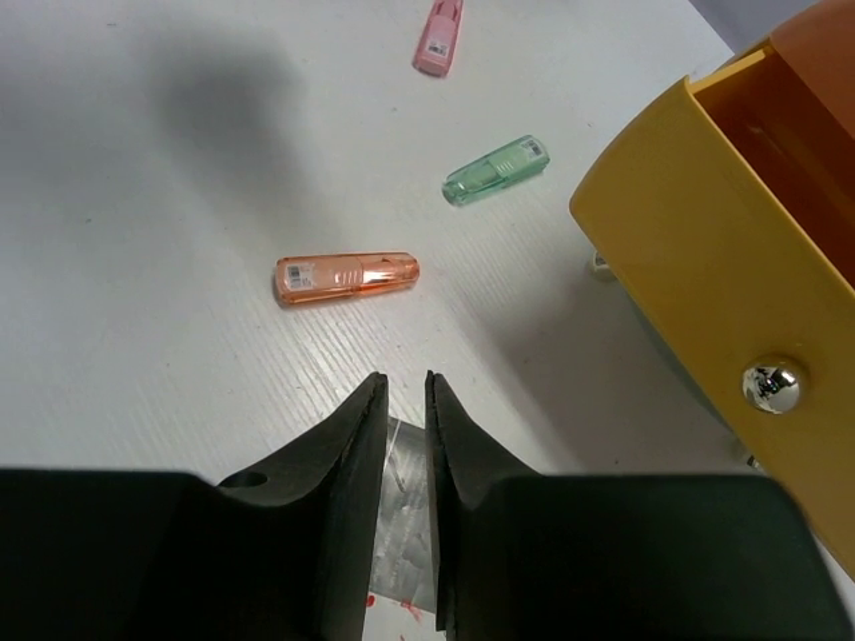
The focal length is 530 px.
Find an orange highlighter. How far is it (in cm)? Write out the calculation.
Location: (307, 279)
Endpoints: (275, 282), (418, 268)
Apparent size = sqrt((418 - 275)**2 + (282 - 268)**2) = 144 px
True size ~ 8.5 cm
Depth = focal length * true size / apparent size = 530 * 8.5 / 144 = 31.3 cm
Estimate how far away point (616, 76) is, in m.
0.443
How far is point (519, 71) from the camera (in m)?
0.414
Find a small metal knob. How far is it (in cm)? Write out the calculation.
Location: (772, 383)
Endpoints: (767, 412), (778, 360)
Apparent size = sqrt((778 - 767)**2 + (412 - 360)**2) = 53 px
True size ~ 2.0 cm
Depth = focal length * true size / apparent size = 530 * 2.0 / 53 = 20.0 cm
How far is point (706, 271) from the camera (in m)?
0.204
